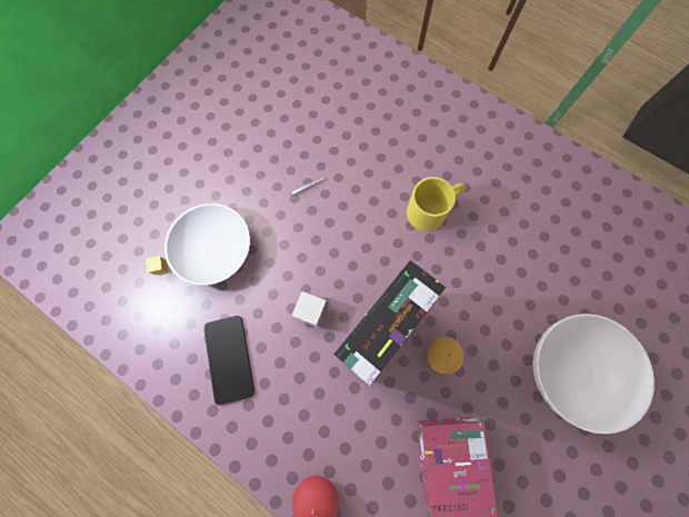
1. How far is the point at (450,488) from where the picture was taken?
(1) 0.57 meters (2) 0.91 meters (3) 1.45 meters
(1)
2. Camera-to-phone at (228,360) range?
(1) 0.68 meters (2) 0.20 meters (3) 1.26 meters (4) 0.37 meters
(1)
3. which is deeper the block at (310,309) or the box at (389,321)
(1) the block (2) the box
(1)
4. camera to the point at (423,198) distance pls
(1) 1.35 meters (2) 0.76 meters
(2)
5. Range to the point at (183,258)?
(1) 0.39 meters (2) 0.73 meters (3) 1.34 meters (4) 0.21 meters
(2)
